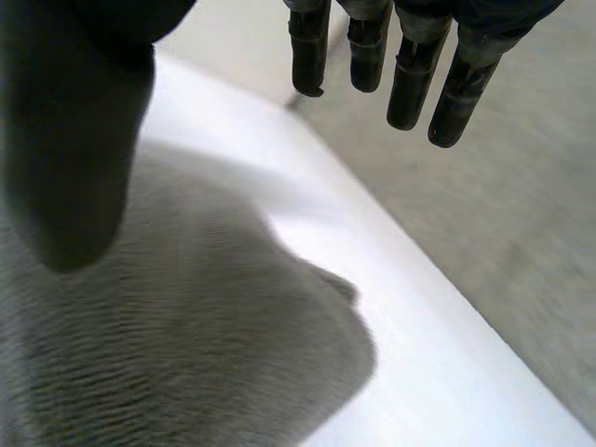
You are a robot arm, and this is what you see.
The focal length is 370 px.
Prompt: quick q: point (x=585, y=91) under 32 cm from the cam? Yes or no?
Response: No.

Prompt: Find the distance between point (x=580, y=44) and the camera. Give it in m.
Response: Roughly 0.540 m.

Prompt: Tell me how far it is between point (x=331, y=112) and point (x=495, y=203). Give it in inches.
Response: Roughly 15.9 in.

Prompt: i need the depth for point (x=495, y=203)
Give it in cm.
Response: Roughly 60.4 cm.

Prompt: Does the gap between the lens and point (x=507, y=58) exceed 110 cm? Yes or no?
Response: No.

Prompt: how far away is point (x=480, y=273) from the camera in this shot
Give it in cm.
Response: Roughly 61.4 cm.

